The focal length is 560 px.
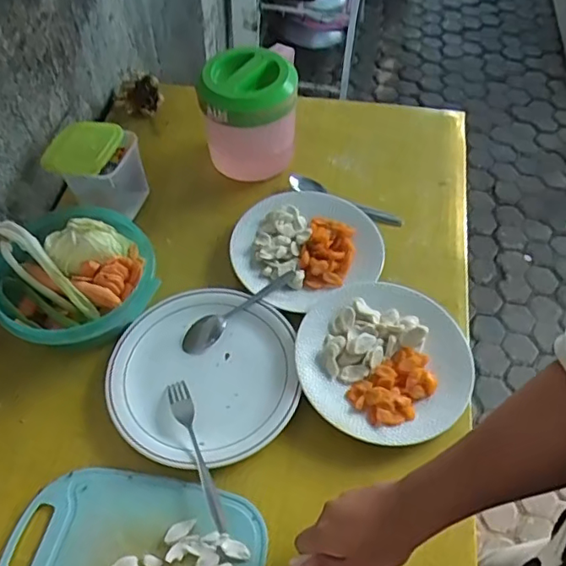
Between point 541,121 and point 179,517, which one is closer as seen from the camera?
point 179,517

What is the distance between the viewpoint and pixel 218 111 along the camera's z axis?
0.748 metres

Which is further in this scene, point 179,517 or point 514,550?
point 514,550

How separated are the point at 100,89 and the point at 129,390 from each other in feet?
1.876

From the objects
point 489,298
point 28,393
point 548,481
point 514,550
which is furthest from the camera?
point 489,298

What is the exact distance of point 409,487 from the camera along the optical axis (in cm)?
47.2

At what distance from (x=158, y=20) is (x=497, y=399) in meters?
1.233

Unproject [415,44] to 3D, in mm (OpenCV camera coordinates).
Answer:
(575, -1038, 2434)

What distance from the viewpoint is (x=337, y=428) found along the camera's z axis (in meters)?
0.603

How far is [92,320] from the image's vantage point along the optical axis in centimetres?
62.6

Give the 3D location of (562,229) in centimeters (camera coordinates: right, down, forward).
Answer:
(90.7, -17.4, 181.8)

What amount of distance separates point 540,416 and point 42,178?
2.246 ft

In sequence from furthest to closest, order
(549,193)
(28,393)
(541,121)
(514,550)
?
(541,121)
(549,193)
(514,550)
(28,393)

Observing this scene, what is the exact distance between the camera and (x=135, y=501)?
57.1 centimetres

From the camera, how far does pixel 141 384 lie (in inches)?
25.11

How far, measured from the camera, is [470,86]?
7.413ft

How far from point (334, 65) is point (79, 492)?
80.43 inches

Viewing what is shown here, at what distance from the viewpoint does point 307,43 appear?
2.127 metres

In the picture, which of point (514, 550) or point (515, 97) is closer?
point (514, 550)

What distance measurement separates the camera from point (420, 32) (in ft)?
8.163

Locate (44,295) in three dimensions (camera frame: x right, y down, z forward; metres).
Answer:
(-0.285, 0.015, 0.668)

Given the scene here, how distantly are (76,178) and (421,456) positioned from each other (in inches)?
21.36

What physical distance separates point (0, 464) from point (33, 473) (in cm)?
4.0
